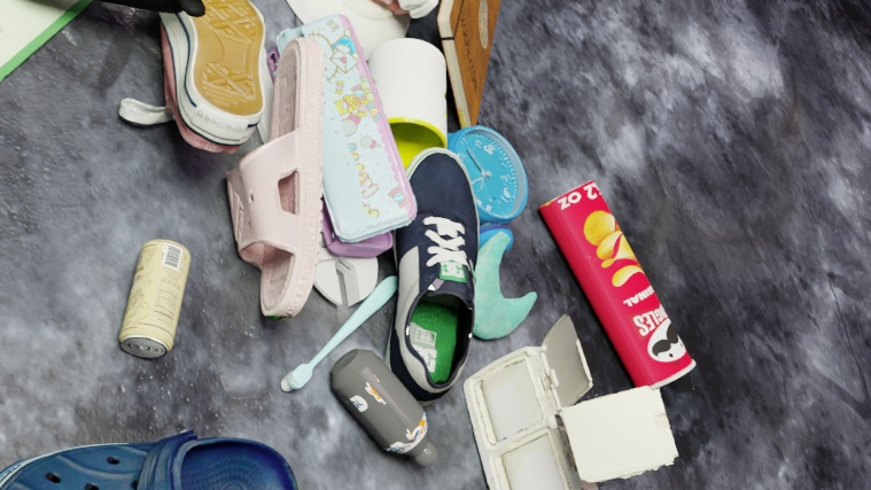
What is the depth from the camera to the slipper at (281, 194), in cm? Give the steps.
Opposite edges: (288, 43), (283, 317)
True span parallel to the image plane: about 22.3 cm
Span in the image = sqrt((288 - 283)^2 + (317 - 43)^2) = 274 px
Focal length: about 1050 px
Depth = focal length * true span / span in the image = 1050 * 22.3 / 274 = 85.5 cm
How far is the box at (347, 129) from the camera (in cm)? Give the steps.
Opposite edges: (315, 19), (376, 238)
True span parallel to the image plane: about 20.1 cm
Span in the image = sqrt((376 - 315)^2 + (238 - 19)^2) = 227 px
Depth = focal length * true span / span in the image = 1050 * 20.1 / 227 = 93.0 cm
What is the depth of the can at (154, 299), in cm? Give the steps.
Opposite edges: (169, 240), (142, 358)
True span parallel to the image plane: about 8.9 cm
Span in the image = sqrt((169 - 142)^2 + (358 - 240)^2) = 121 px
Depth = focal length * true span / span in the image = 1050 * 8.9 / 121 = 77.2 cm
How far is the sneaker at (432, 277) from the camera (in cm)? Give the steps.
Opposite edges: (443, 148), (425, 404)
True span parallel to the image plane: about 22.5 cm
Span in the image = sqrt((443 - 425)^2 + (404 - 148)^2) = 257 px
Depth = focal length * true span / span in the image = 1050 * 22.5 / 257 = 91.9 cm
